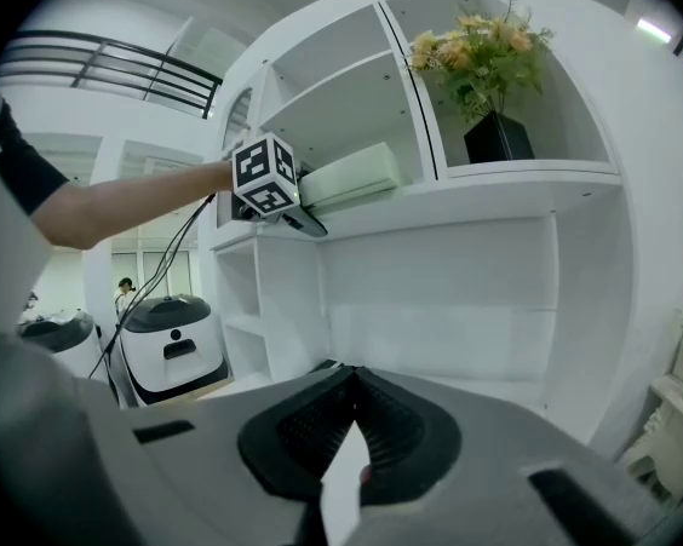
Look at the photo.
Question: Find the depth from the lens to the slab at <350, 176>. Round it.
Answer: 26 cm

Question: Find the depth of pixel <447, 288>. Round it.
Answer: 43 cm

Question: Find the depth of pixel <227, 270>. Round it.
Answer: 61 cm

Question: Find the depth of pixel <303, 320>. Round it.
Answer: 56 cm

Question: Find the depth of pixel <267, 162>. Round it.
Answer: 19 cm

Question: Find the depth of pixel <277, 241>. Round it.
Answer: 48 cm

